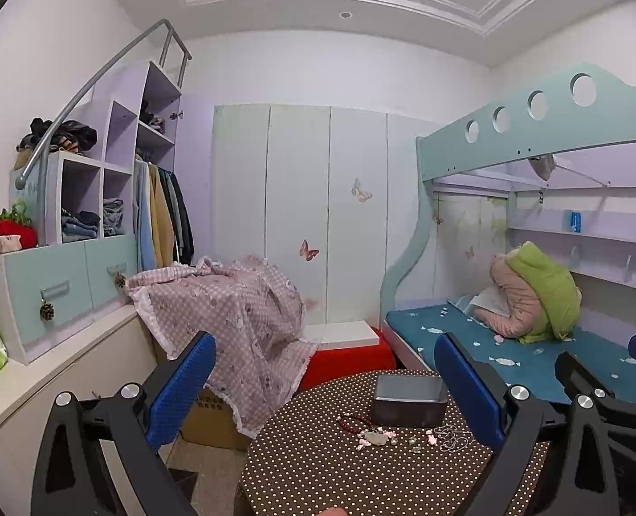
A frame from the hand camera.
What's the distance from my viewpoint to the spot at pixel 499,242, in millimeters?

1881

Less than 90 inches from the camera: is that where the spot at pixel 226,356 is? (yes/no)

yes

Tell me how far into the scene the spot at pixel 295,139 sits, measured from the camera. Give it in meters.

1.629

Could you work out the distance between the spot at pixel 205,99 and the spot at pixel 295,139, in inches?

26.2

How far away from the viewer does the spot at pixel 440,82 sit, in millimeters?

1696

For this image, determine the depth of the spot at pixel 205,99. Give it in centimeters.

144.4

